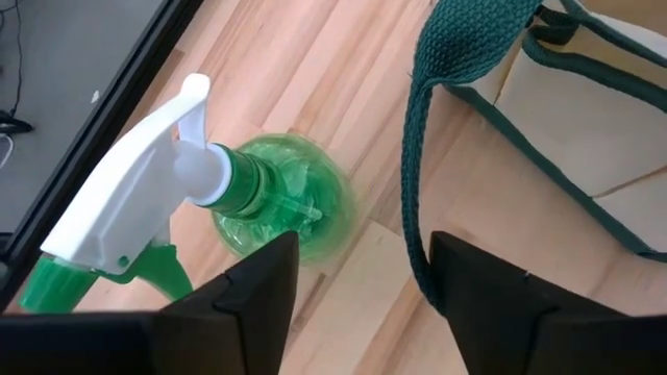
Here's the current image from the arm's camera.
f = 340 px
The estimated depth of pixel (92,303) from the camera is 286 mm.
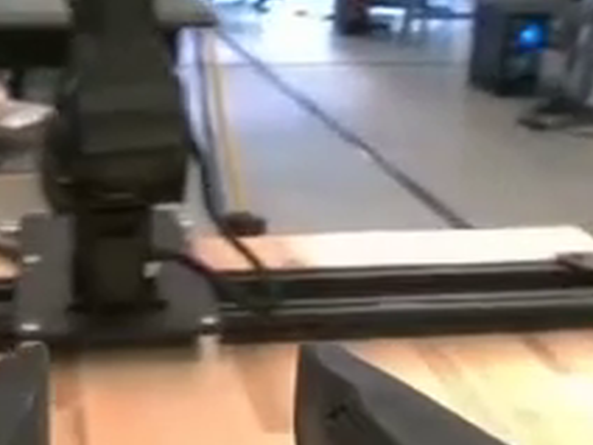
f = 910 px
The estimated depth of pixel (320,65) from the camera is 5293 mm.
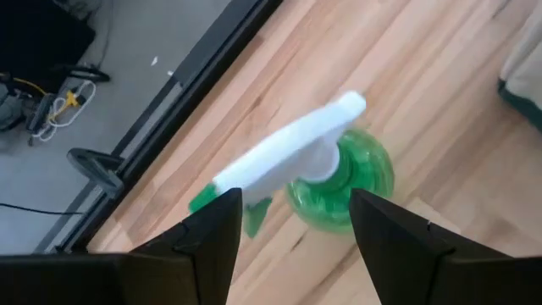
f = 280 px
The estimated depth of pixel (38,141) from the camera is 1840 mm.
